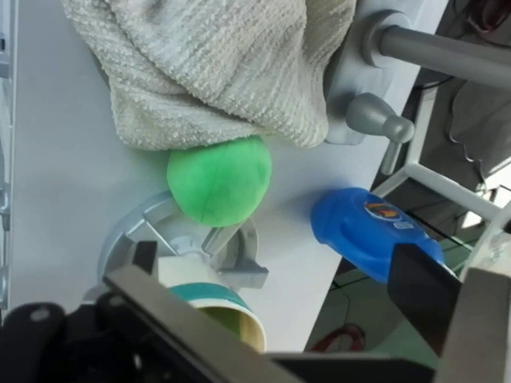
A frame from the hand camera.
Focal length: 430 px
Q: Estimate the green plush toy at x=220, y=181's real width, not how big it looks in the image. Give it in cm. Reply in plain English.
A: I'd estimate 6.3 cm.
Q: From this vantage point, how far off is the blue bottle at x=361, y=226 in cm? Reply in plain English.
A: Maybe 33.0 cm.
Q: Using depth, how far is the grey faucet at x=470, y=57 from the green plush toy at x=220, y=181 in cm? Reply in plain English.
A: I get 15.5 cm.
